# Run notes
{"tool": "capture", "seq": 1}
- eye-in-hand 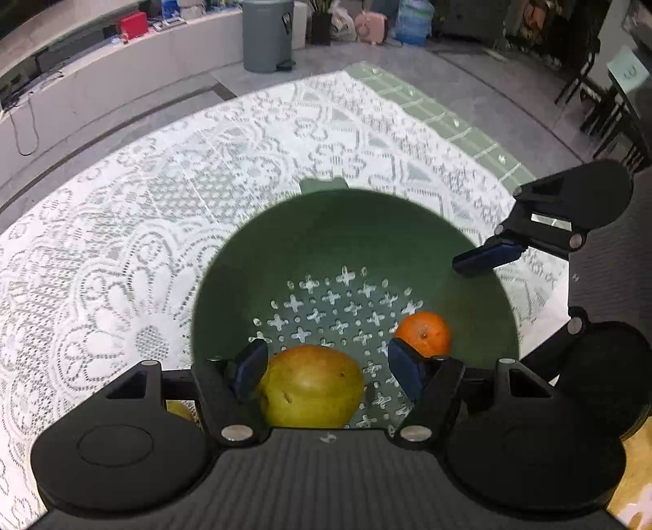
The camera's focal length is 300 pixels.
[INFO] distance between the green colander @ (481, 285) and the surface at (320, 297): 13.0 cm
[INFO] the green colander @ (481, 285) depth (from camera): 19.8 cm
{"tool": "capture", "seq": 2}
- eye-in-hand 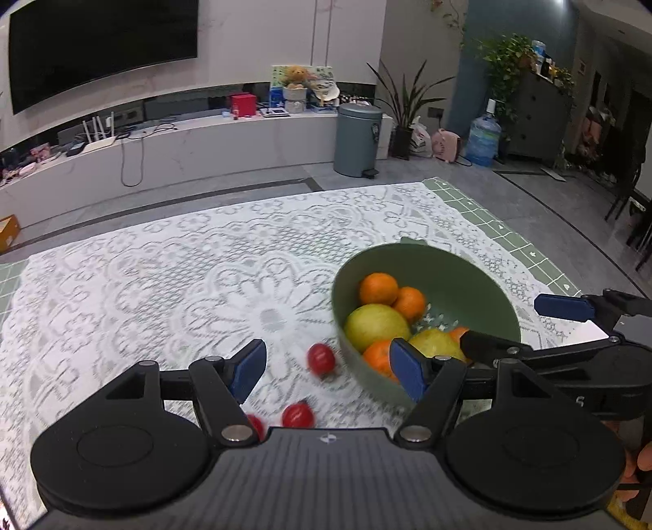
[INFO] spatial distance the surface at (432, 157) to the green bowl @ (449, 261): 210.9 cm
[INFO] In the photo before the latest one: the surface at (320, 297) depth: 25.5 cm
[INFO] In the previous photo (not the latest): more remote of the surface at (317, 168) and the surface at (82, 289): the surface at (317, 168)
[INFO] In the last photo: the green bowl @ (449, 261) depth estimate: 34.8 cm
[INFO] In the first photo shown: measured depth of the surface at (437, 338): 20.4 cm
